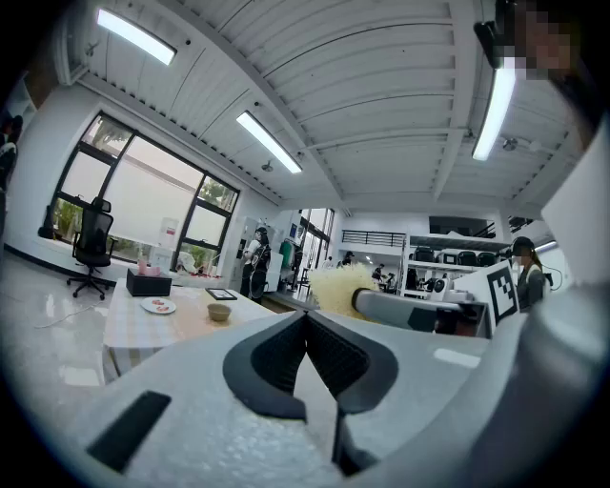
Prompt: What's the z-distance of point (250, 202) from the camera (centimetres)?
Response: Roughly 357 centimetres.

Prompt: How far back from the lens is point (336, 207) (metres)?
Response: Roughly 3.44 metres.

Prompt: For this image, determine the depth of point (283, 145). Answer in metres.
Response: Roughly 2.14 metres.

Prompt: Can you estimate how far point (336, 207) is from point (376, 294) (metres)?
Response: Roughly 3.51 metres.

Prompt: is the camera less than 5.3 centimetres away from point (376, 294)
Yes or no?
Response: No.

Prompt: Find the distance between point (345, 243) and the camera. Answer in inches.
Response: Roughly 196 inches.

